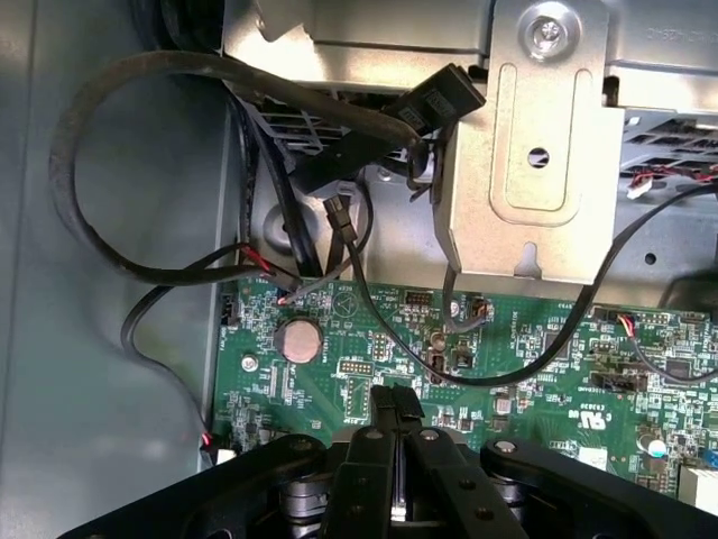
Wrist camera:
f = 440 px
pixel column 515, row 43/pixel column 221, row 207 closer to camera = pixel column 515, row 43
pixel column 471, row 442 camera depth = 8.3 inches
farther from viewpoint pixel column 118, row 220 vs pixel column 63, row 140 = pixel column 118, row 220
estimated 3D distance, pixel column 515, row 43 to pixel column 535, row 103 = 0.8 inches
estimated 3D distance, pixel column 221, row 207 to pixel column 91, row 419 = 4.4 inches
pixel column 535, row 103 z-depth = 5.1 inches
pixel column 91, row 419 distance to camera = 4.9 inches
